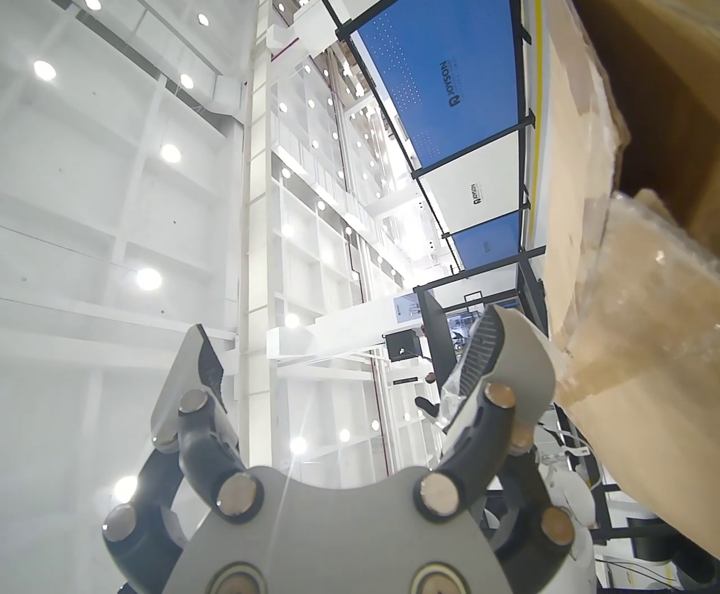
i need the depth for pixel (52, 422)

2339 millimeters

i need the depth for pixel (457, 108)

2014 millimeters

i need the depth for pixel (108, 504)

2463 millimeters

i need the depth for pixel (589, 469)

629 millimeters

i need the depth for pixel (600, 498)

610 millimeters

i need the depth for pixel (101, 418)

2641 millimeters

